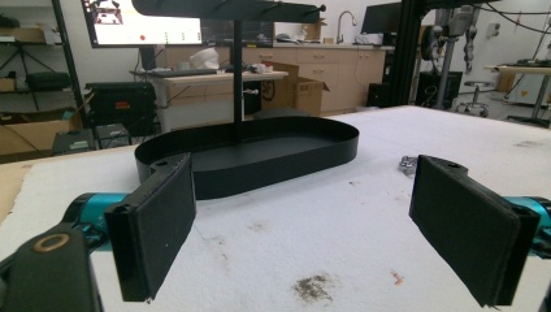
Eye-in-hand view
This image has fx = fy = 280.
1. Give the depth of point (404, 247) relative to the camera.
21.1 centimeters
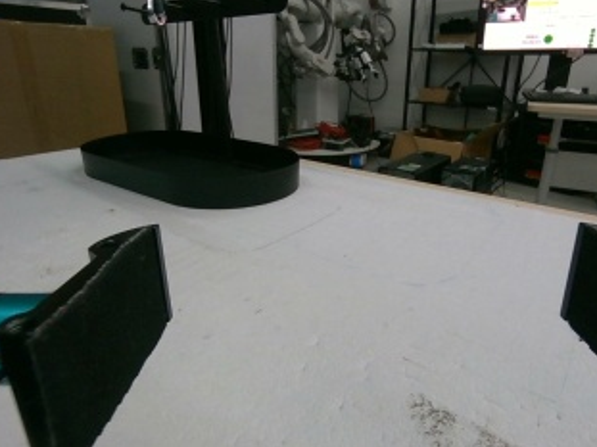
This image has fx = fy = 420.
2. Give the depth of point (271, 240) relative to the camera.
32.5 centimeters
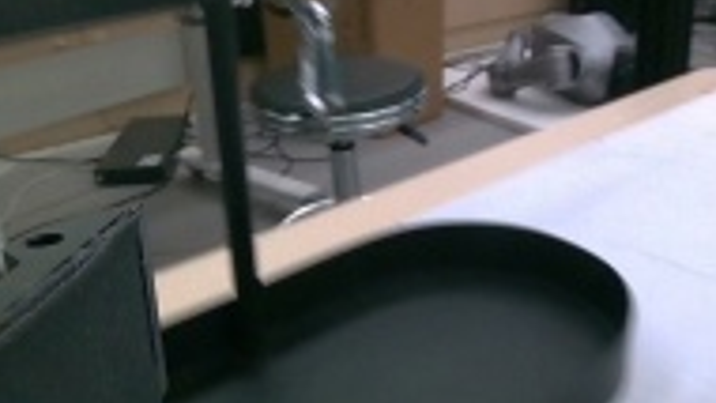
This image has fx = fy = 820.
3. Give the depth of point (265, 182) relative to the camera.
213.4 centimeters
